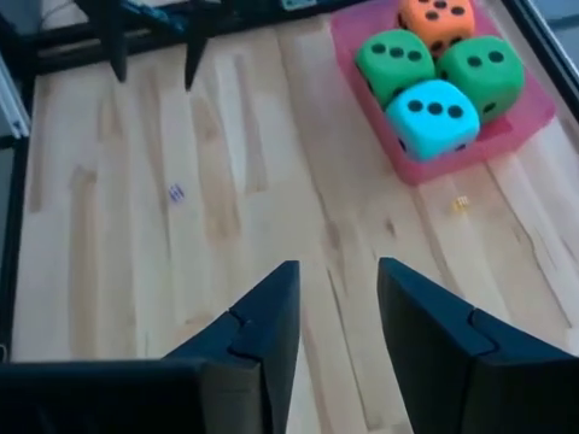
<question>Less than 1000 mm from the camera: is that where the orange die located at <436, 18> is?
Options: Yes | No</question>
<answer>Yes</answer>
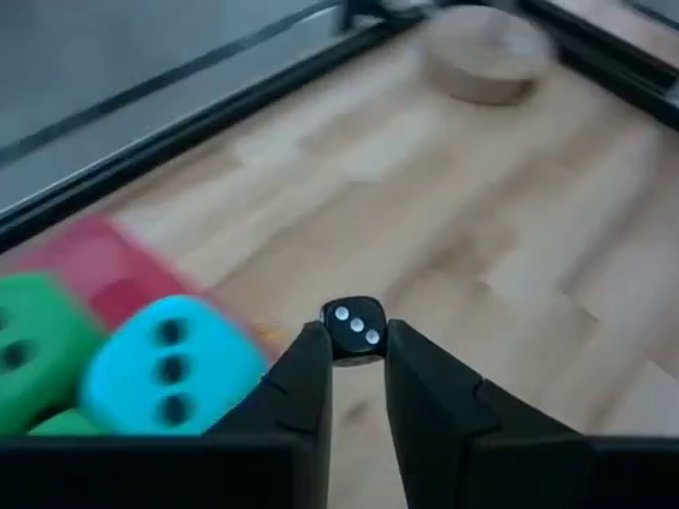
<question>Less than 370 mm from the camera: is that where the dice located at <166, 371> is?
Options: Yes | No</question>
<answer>Yes</answer>
